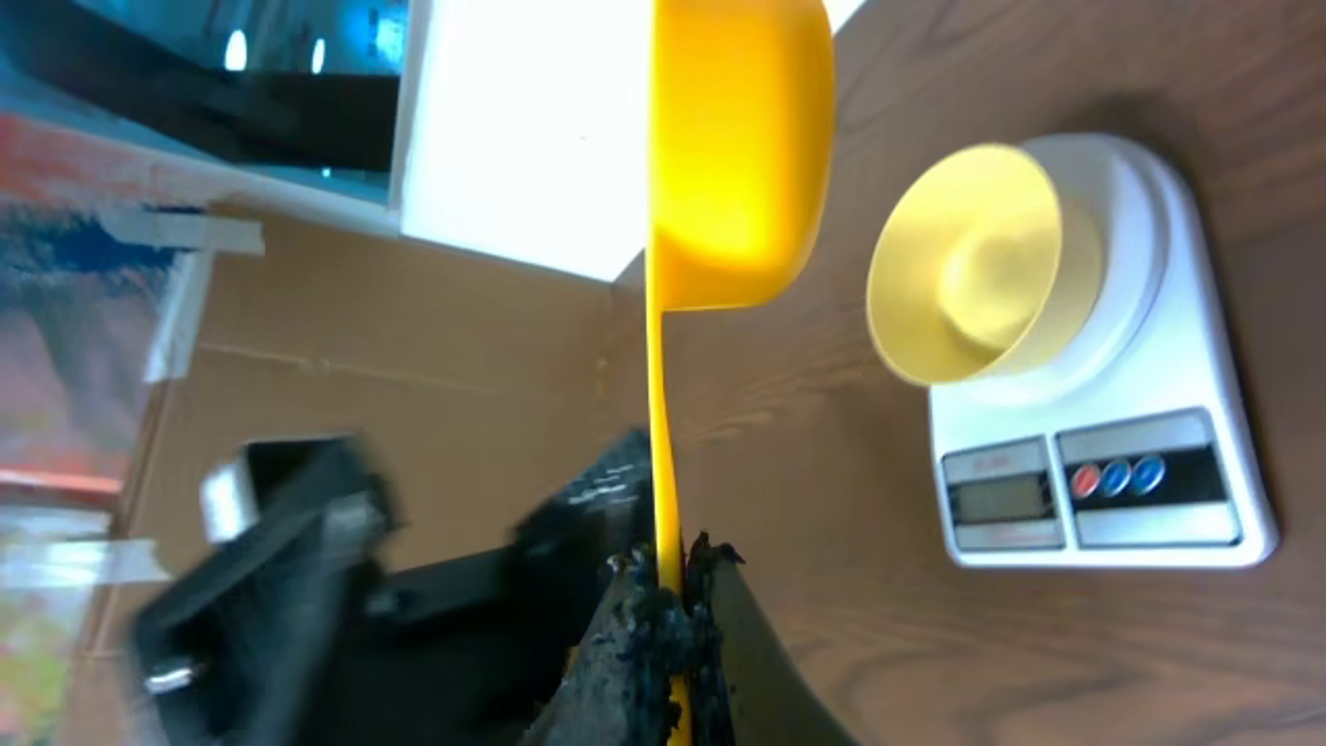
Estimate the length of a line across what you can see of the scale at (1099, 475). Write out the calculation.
True size ~ 20.2 cm
Opposite edges: (1103, 135), (1103, 566)
Size in the image = 566 - 135 = 431 px
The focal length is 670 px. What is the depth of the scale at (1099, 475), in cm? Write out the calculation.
Distance = focal length * true size / size in the image = 670 * 20.2 / 431 = 31.4 cm
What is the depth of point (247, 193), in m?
0.96
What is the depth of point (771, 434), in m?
0.61
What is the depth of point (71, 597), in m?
0.77
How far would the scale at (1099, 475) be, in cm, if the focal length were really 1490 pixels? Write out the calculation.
Distance = focal length * true size / size in the image = 1490 * 20.2 / 431 = 69.8 cm
